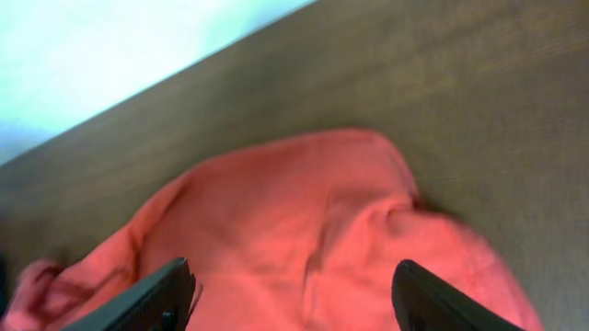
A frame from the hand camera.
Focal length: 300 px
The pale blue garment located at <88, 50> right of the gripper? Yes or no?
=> No
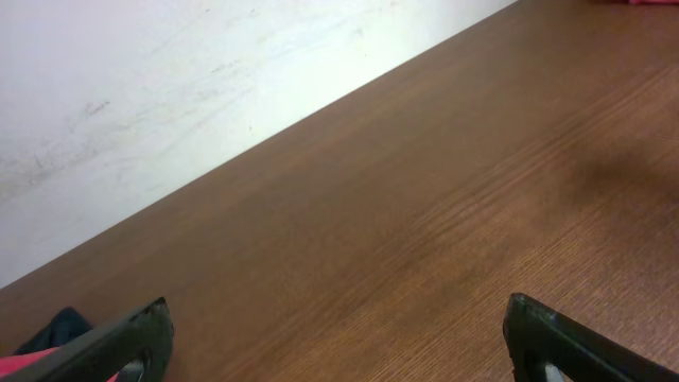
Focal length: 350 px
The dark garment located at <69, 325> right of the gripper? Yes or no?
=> No
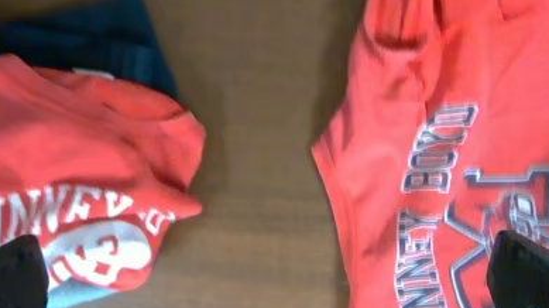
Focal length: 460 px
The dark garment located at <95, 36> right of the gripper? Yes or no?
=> No
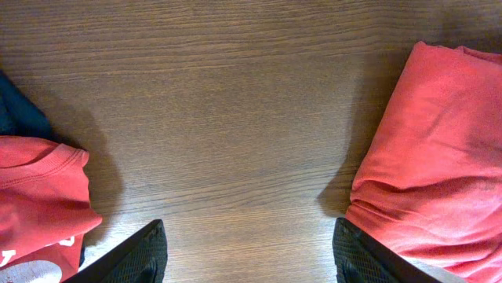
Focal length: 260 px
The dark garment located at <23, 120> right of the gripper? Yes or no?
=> No
